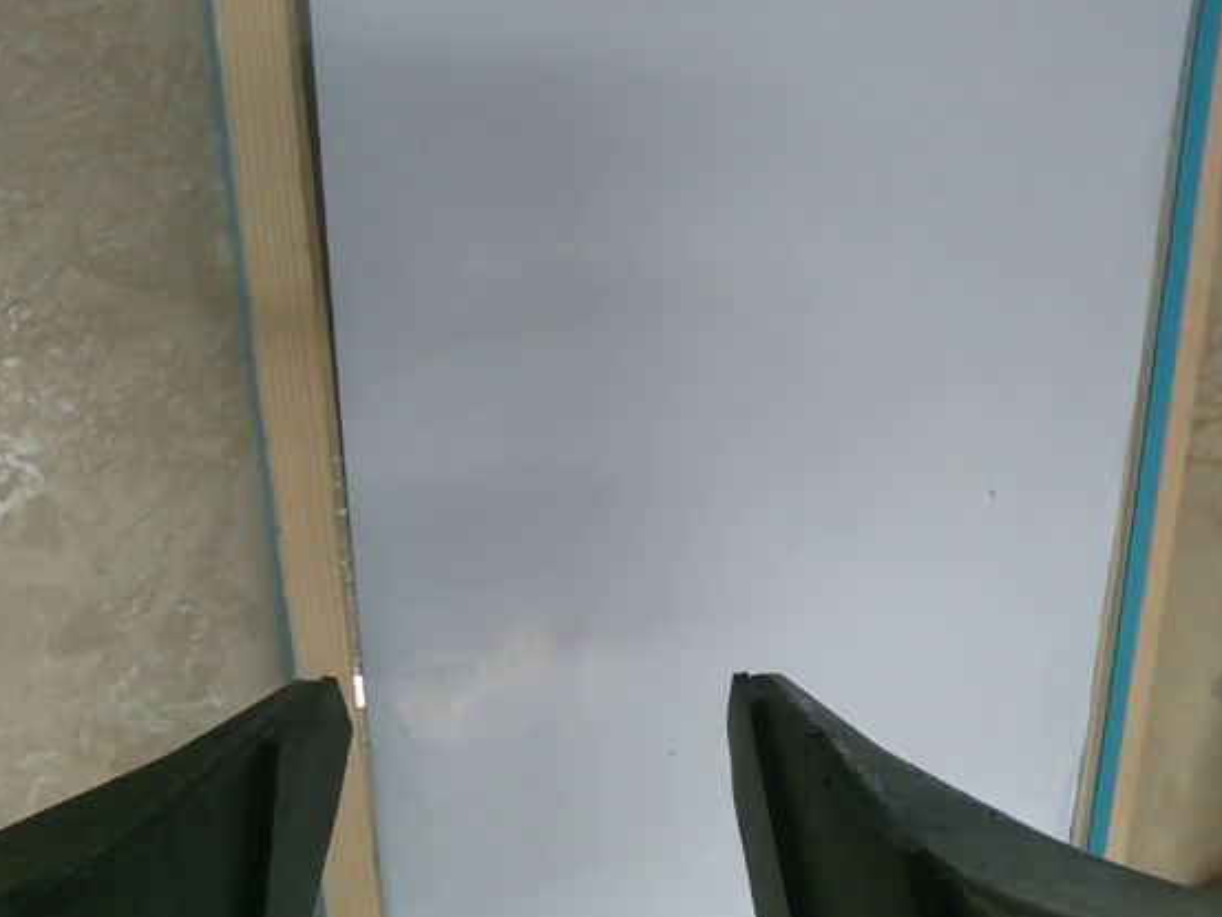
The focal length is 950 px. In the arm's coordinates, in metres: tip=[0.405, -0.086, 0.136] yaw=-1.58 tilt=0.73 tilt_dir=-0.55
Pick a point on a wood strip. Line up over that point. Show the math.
Wood strip: pixel (297, 438)
Spot straight below the gripper: (369, 540)
Gap right in the image ≈ -0.017 m
Gap up in the image ≈ 0.028 m
Image right, in the arm's axes = (cos(yaw), sin(yaw)) = (cos(-1.58), sin(-1.58)) = (-0.009, -1.000)
Image up, in the arm's axes = (-sin(yaw), cos(yaw)) = (1.000, -0.009)
Move = gap right · image right + gap up · image up = -0.017 · (-0.009, -1.000) + 0.028 · (1.000, -0.009) = (0.028, 0.017) m
Target = tip + move = (0.405, -0.086) + (0.028, 0.017) = (0.433, -0.069) m
Distance to move = √(0.028² + 0.017²) = 0.033 m
Already lined up (within 0.02 m)? 0.033 ≥ 0.02, so no
